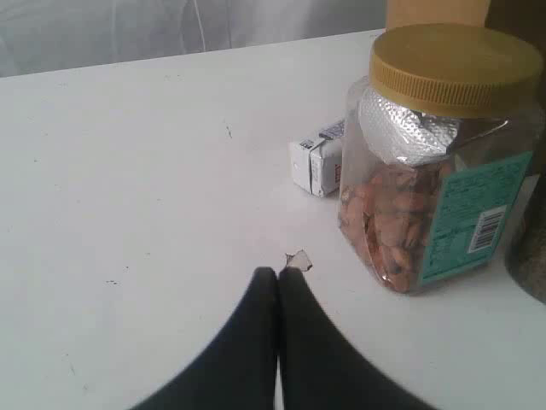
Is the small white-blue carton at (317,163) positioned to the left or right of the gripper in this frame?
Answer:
right
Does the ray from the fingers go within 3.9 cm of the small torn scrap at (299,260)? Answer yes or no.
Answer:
no
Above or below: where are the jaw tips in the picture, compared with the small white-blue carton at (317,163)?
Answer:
below
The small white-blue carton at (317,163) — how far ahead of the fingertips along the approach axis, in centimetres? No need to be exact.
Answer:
24 cm
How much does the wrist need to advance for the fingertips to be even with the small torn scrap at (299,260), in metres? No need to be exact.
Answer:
0.18 m
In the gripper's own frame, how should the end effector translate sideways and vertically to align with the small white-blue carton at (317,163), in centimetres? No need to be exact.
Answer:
4 cm to the right and 3 cm down
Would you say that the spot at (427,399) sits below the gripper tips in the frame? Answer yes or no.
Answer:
yes
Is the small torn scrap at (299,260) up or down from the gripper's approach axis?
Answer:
down
